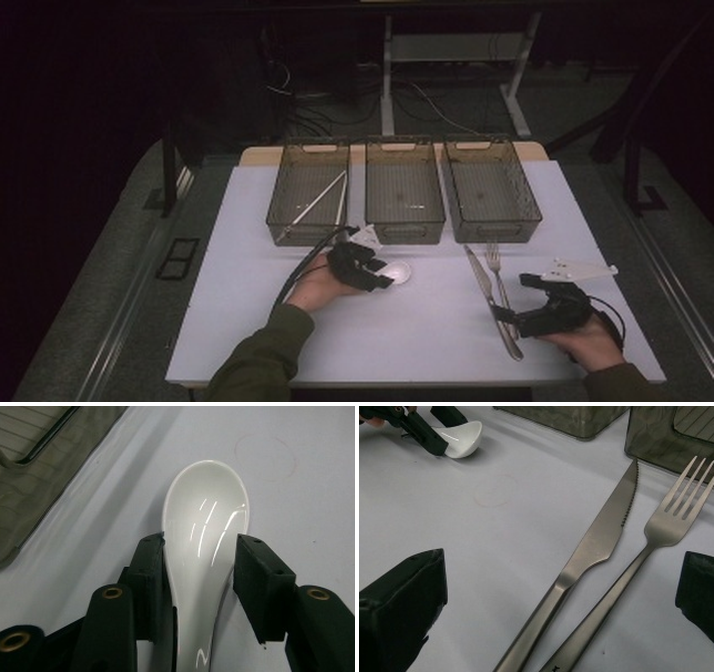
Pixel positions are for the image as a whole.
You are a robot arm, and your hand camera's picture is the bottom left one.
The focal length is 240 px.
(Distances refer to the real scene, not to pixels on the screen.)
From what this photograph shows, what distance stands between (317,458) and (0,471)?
16.7cm

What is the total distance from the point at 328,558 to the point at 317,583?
0.65 inches

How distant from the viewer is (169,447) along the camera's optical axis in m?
0.143

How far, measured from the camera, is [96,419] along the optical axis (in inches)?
4.94

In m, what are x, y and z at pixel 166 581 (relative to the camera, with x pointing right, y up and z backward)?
(-0.004, -0.016, -0.089)

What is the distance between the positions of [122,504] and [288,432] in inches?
4.69

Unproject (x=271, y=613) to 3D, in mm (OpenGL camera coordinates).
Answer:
(27, -21, -68)

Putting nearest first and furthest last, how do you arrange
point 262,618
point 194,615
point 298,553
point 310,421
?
point 262,618
point 194,615
point 298,553
point 310,421

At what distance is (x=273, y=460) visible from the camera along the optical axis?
0.146m

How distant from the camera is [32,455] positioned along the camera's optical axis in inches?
3.68

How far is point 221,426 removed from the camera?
15.4 cm

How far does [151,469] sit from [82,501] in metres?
0.041

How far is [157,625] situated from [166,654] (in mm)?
26

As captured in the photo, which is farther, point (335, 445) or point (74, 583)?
point (335, 445)

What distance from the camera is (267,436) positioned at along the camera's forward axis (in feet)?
0.506

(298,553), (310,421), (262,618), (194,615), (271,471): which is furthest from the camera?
(310,421)

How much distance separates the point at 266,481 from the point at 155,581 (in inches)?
3.95

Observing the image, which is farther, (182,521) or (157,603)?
(182,521)

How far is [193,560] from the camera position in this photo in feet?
0.314

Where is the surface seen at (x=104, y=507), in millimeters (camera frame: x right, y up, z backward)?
(-37, 16, -123)

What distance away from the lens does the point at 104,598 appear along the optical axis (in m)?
0.063

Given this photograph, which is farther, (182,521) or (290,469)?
(290,469)

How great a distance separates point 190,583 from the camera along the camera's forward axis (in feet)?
0.304
